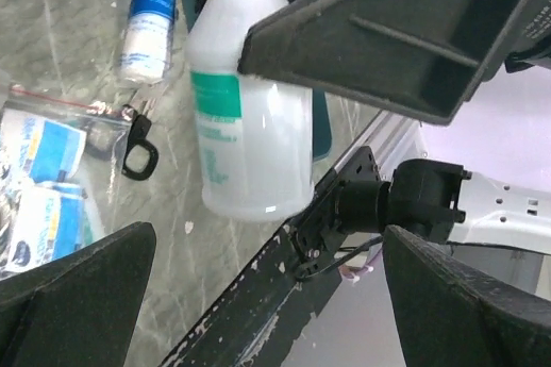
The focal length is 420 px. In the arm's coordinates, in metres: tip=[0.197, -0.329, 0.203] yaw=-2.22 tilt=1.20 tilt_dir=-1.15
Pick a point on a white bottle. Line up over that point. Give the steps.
White bottle: at (254, 122)
Where the gripper would land: (75, 230)
Offset right in the picture ≈ -0.019 m (as if seen from straight overhead; perspective puts the point's pixel right of the landing spot)
Offset up in the picture ≈ 0.038 m
Picture right, in the arm's axes = (cos(yaw), sin(yaw)) = (cos(-2.22), sin(-2.22)) = (-0.605, -0.797)
Picture up, in the arm's axes = (-sin(yaw), cos(yaw)) = (0.797, -0.605)
Move = offset right × picture right + offset up × picture up = -0.019 × (-0.605, -0.797) + 0.038 × (0.797, -0.605) = (0.042, -0.008) m
New position = tip + move = (0.197, -0.329) + (0.042, -0.008) = (0.239, -0.337) m
Length of the move = √(0.042² + (-0.008)²) = 0.043 m
Lined up before moving (within 0.02 m)? 0.043 ≥ 0.02, so no
